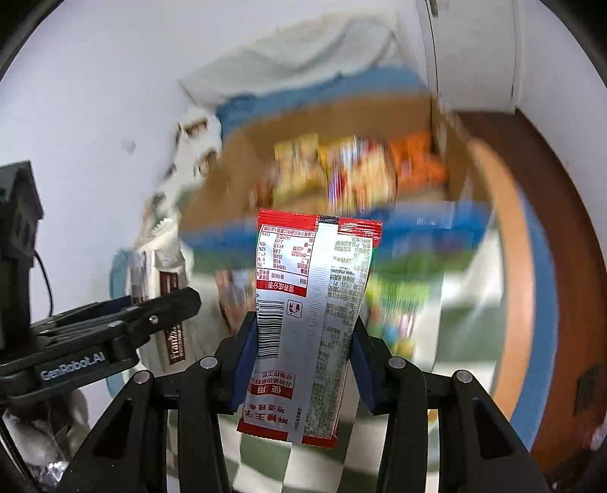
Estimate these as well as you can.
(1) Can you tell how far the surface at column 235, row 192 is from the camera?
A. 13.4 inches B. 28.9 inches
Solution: A
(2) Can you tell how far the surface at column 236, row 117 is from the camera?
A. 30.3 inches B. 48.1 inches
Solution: B
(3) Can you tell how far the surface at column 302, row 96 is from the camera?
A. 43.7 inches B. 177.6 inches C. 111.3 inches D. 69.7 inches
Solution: A
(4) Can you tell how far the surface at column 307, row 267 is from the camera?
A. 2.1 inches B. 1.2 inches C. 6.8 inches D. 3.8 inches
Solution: D
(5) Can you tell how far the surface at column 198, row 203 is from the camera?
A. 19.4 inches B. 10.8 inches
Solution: B
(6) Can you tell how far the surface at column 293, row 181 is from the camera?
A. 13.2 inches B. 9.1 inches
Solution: A
